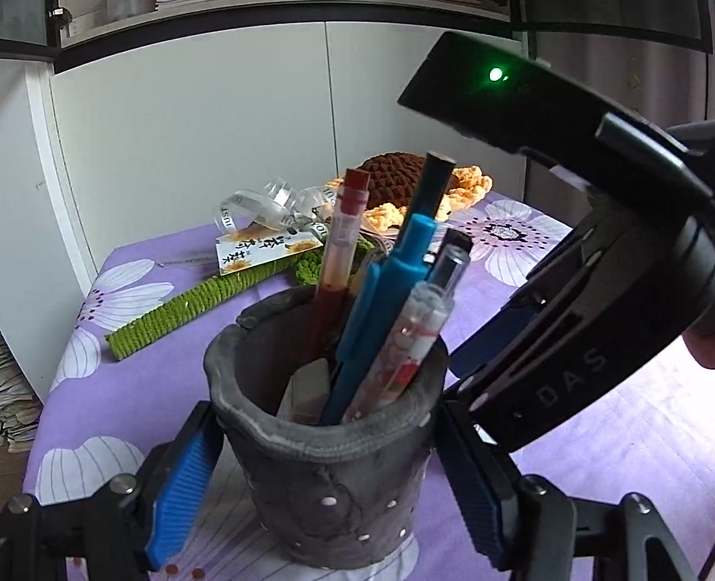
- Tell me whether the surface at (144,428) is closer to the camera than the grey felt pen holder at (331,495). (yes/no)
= No
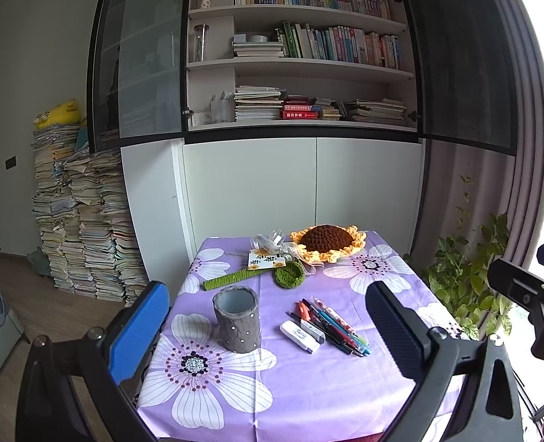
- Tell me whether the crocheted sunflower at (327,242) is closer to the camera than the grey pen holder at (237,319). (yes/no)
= No
